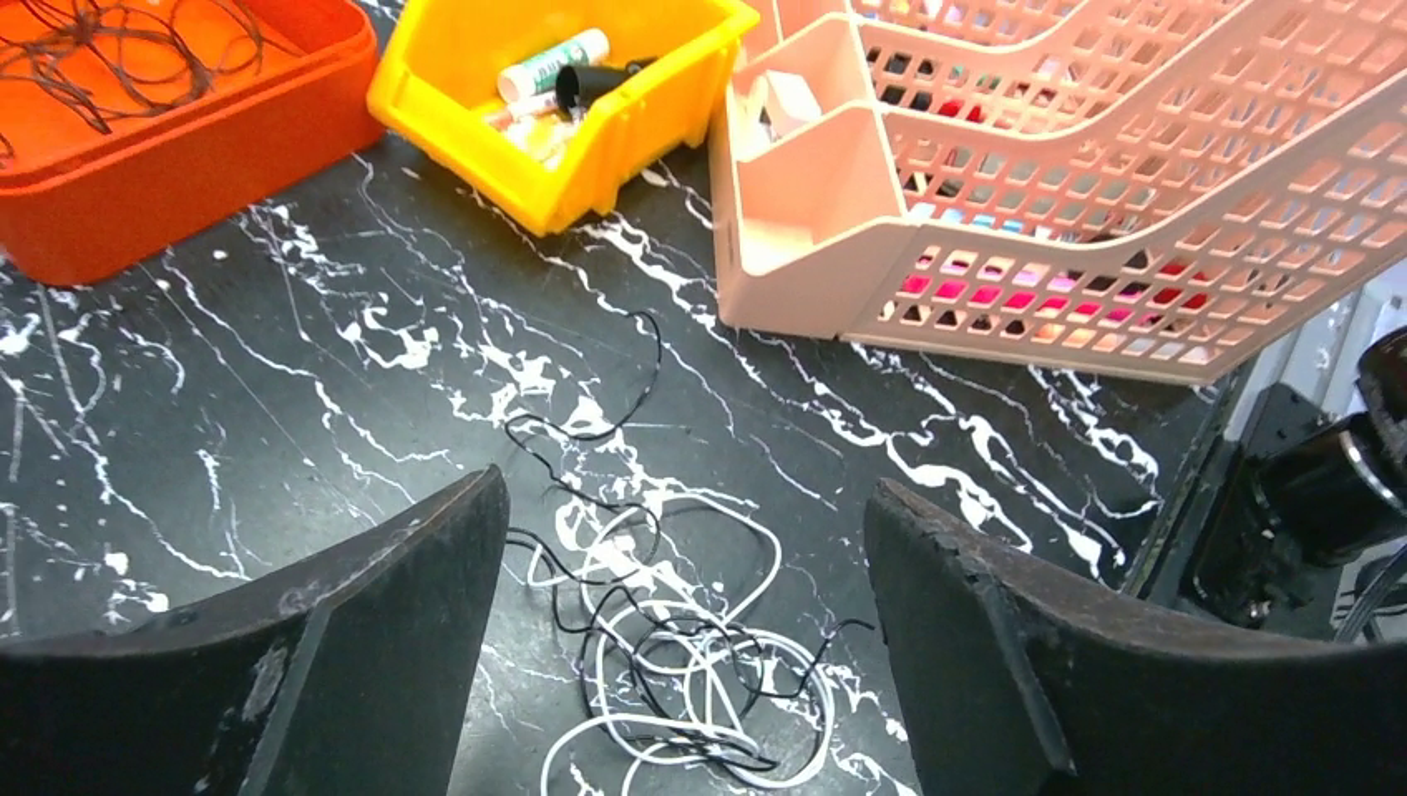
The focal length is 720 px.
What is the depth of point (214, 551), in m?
0.263
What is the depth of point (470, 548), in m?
0.129
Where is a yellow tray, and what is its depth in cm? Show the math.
Location: (462, 37)
Opposite edges: (377, 117), (709, 117)
Apparent size = 709 - 377 = 332 px
Real size: about 18.2 cm
Depth = focal length * real size / apparent size = 720 * 18.2 / 332 = 39.5 cm
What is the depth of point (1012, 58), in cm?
43.1
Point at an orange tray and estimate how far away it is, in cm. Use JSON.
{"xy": [110, 194], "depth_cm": 28.7}
